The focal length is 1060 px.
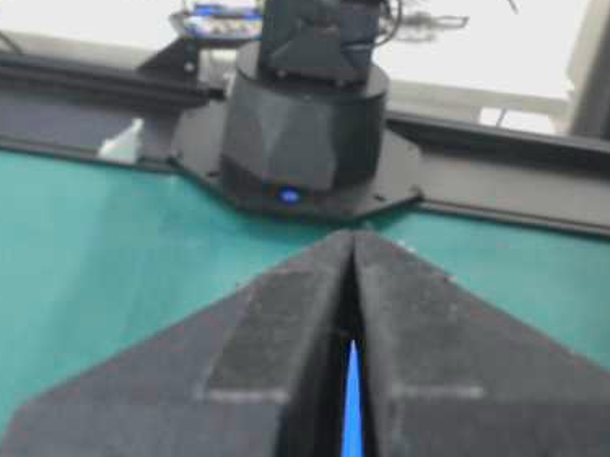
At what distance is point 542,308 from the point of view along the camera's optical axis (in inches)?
26.88

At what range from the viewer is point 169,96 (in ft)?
2.955

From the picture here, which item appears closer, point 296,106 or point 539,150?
point 296,106

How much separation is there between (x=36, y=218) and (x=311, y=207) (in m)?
0.186

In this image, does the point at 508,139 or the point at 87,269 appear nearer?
the point at 87,269

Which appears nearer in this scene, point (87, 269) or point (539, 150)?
point (87, 269)

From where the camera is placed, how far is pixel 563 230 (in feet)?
2.525

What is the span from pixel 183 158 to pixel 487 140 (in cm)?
26.5

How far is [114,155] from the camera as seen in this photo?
2.632ft

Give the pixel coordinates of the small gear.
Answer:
(352, 436)

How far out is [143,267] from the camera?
0.678m

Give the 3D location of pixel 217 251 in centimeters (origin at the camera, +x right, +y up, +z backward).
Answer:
(-5.7, -1.5, -69.8)

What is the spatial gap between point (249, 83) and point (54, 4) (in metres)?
0.512

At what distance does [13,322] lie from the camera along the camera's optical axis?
2.033 ft

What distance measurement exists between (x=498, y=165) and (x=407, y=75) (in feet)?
0.781

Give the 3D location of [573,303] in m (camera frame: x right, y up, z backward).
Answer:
(0.177, -0.049, -0.691)

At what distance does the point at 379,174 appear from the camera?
30.75 inches

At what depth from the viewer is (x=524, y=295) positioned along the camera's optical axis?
0.695 metres
